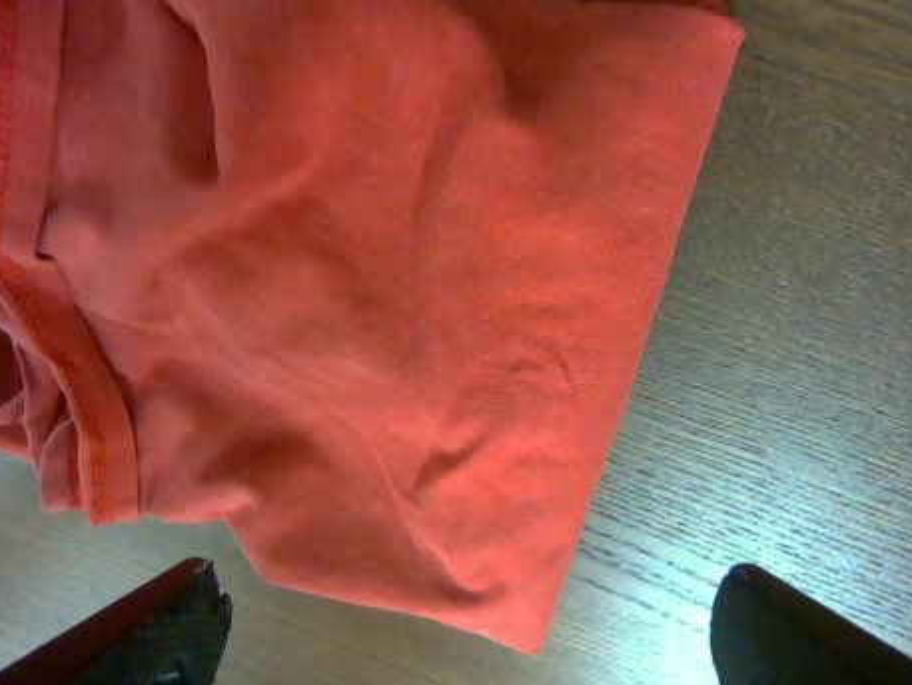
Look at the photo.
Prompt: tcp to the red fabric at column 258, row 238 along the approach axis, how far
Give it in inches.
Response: 3.5 in

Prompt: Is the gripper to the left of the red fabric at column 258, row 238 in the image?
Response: nope

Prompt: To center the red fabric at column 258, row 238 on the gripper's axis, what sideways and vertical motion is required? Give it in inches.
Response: 2.1 in to the left, then 1.2 in up

